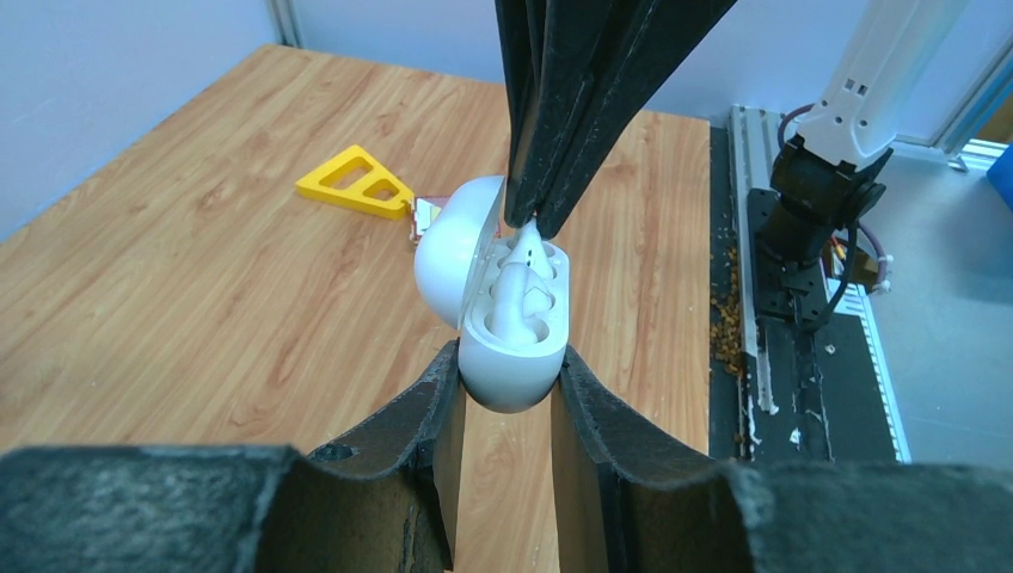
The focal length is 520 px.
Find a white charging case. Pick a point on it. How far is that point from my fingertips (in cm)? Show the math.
Where the fingertips would meet: at (510, 351), depth ≈ 14.9 cm
White charging case: at (511, 363), depth ≈ 10.6 cm
Forward = object depth - fingertip depth = 10.6 - 14.9 = -4.3 cm
Right of the fingertips ≈ 0.1 cm
Down from the fingertips ≈ -0.3 cm
Distance = sqrt(forward^2 + right^2 + down^2) = sqrt((-4.3)^2 + 0.1^2 + (-0.3)^2) = 4.3 cm
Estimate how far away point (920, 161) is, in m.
0.70
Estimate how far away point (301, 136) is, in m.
0.66
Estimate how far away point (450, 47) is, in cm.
81.4
